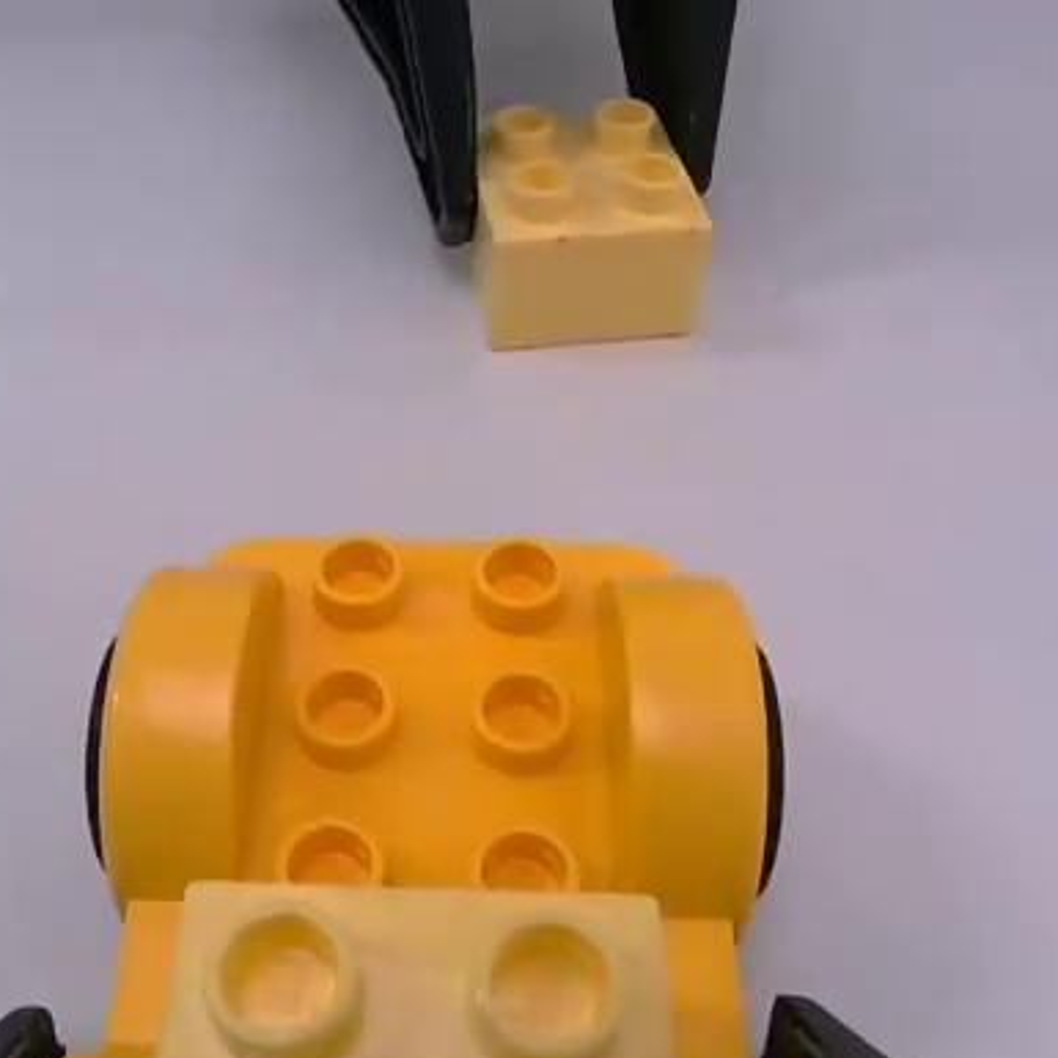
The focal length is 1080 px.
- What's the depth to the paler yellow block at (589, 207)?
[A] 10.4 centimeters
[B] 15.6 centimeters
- [B]
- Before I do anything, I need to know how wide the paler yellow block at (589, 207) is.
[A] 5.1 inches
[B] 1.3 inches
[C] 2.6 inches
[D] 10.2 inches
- [B]
